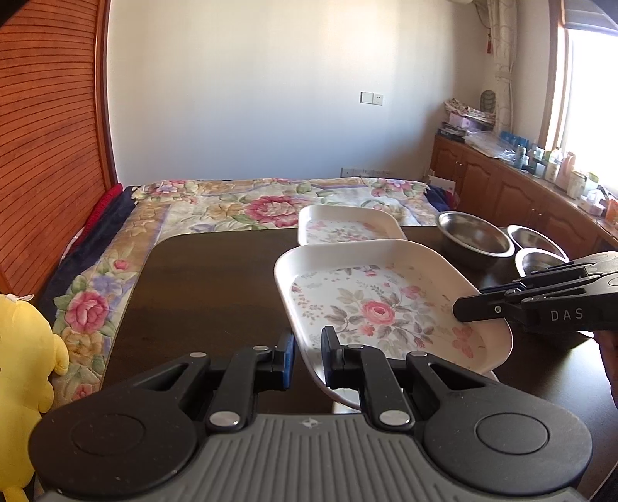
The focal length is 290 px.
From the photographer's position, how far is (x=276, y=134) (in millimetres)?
1845

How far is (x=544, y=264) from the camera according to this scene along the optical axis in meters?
0.315

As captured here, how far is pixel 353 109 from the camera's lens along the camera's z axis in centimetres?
181.3

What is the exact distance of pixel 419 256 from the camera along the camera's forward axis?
233 mm

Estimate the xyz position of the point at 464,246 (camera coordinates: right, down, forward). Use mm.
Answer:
(199, -29, 340)

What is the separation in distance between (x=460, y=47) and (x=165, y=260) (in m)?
2.515

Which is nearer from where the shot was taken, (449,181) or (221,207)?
(221,207)

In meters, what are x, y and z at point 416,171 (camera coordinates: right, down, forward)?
(0.862, -0.802, 2.170)

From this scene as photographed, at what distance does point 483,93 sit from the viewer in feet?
5.697

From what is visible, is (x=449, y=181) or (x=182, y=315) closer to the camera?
(x=182, y=315)

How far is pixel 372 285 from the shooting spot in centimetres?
21.4

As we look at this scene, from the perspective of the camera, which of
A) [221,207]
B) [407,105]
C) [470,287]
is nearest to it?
[470,287]

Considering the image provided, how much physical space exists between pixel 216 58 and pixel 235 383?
2.052 metres

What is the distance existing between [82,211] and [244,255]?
32.61 inches

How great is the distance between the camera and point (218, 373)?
8.7 centimetres

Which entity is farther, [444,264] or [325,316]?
[444,264]

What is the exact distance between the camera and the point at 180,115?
1.616 metres

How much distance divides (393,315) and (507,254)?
10.23 inches

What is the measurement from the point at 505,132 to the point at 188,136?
2242 mm

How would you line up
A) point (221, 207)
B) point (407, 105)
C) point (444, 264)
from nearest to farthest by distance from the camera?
point (444, 264) → point (221, 207) → point (407, 105)

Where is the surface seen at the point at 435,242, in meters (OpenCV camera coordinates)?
(0.192, -0.041, 0.418)

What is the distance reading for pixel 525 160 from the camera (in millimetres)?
1311

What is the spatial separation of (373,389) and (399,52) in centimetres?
228.1
